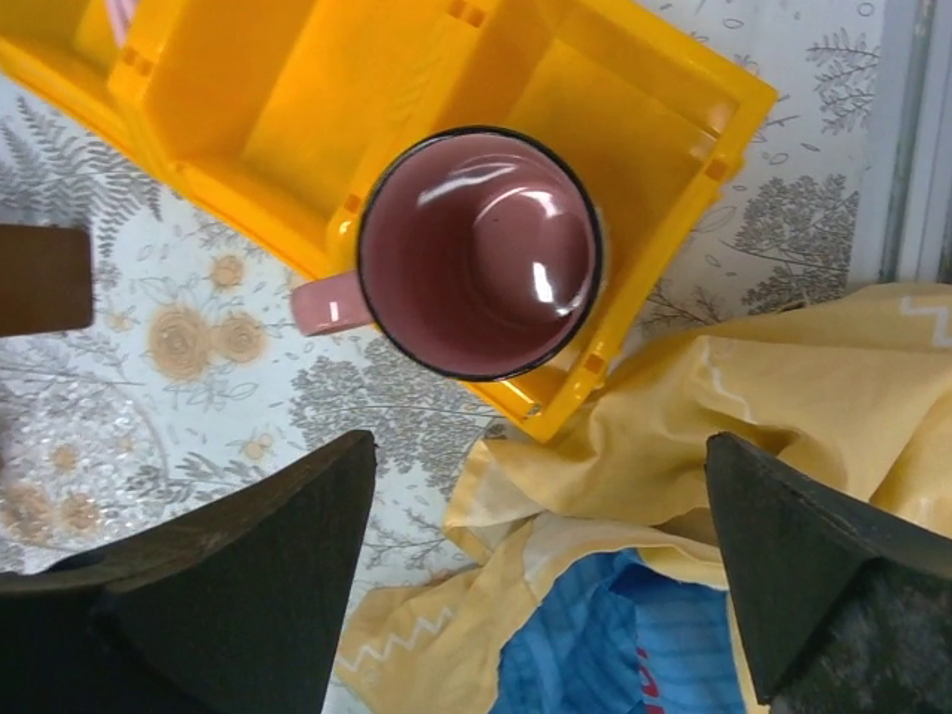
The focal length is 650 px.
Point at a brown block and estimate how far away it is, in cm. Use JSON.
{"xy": [9, 278], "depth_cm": 33.7}
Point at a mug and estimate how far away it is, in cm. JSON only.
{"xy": [473, 283], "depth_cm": 32.3}
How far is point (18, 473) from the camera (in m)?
0.420
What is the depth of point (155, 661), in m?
0.064
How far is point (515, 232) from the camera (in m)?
0.317
